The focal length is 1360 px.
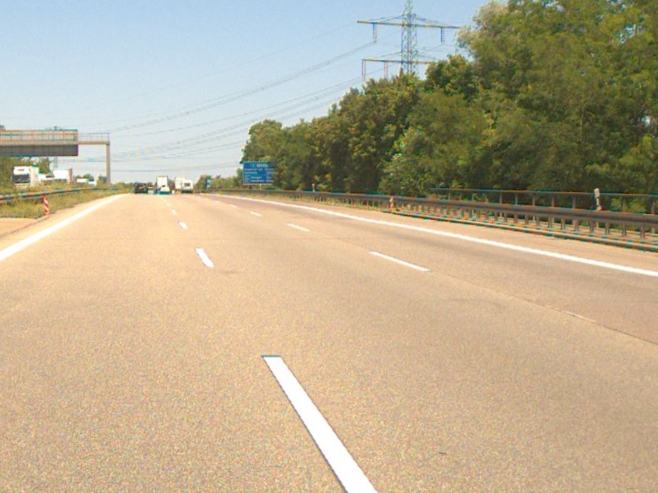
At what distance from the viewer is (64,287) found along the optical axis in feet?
60.7

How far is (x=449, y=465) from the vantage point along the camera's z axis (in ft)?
24.3

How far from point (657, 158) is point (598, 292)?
1588 inches

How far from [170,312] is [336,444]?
24.8ft

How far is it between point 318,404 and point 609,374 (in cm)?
291

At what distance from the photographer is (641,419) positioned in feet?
29.8

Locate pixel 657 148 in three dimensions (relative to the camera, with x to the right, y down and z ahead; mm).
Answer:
(13571, -3901, 57635)

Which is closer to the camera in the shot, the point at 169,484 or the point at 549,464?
the point at 169,484

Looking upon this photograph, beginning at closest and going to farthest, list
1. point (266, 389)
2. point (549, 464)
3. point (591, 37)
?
point (549, 464) < point (266, 389) < point (591, 37)

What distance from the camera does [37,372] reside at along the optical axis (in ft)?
34.5

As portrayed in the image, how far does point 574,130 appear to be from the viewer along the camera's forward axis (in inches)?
2339

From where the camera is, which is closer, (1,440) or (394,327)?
(1,440)

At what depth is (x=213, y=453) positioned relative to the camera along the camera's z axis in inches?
299

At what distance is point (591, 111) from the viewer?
61094 millimetres

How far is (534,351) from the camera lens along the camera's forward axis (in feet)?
40.7

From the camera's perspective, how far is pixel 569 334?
14.0 m

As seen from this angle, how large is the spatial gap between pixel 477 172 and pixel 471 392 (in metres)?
59.5

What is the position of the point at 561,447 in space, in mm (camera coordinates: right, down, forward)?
(1334, 1102, 8075)

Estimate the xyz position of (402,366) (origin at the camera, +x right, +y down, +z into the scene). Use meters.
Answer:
(0.60, 0.94, 11.37)

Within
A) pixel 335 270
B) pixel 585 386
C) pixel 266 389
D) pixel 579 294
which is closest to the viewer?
pixel 266 389

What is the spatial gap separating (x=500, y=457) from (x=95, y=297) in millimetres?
10095

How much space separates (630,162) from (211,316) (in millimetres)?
43696

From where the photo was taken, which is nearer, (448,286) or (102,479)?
(102,479)
